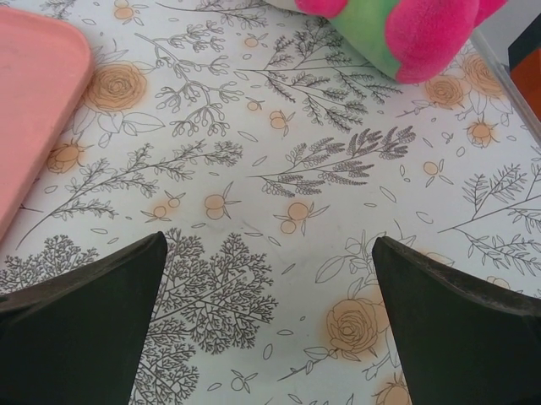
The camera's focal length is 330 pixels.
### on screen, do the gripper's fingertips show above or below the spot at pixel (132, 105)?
Below.

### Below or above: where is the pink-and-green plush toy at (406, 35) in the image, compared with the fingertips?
Above.

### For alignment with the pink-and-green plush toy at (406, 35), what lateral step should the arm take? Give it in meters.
Right: 0.070 m.

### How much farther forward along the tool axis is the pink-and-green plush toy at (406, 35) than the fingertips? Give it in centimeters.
9.2 cm.

